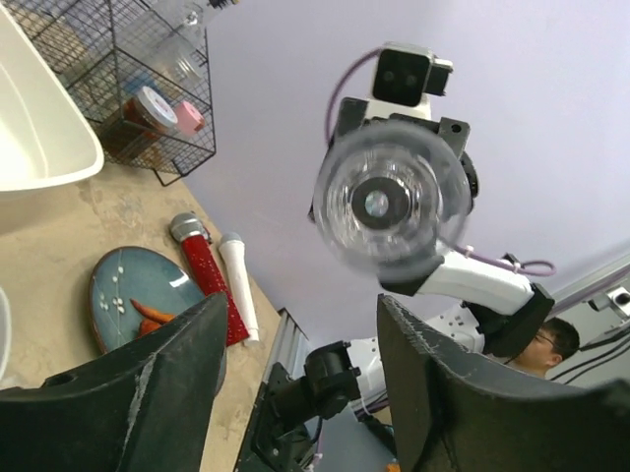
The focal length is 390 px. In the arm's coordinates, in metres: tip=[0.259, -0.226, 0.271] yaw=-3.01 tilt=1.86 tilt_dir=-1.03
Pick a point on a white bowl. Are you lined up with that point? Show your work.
White bowl: at (5, 314)
Going straight down, the gripper lands: below the picture
Gap right in the picture ≈ -0.068 m
Gap up in the picture ≈ 0.117 m
Picture right, in the arm's axes = (cos(yaw), sin(yaw)) = (cos(-3.01), sin(-3.01)) = (-0.991, -0.131)
Picture up, in the arm's axes = (-sin(yaw), cos(yaw)) = (0.131, -0.991)
Move = gap right × picture right + gap up × picture up = -0.068 × (-0.991, -0.131) + 0.117 × (0.131, -0.991) = (0.083, -0.107) m
Goal = tip + move = (0.259, -0.226) + (0.083, -0.107) = (0.342, -0.333) m
Length of the move = √(0.083² + (-0.107)²) = 0.135 m
Lined up (within 0.02 m)? 0.135 ≥ 0.02, so no
